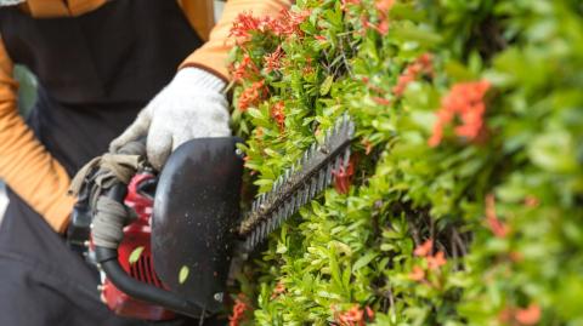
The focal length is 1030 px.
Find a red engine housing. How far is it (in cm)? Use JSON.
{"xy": [142, 263], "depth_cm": 159.3}
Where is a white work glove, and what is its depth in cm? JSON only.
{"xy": [180, 115], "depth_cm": 155.6}
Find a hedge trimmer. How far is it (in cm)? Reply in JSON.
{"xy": [187, 221], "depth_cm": 145.4}
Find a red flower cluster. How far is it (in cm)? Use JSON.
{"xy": [269, 24], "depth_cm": 146.5}
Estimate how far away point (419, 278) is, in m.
1.072
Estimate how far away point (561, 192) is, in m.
0.915
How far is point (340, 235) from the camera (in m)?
1.231
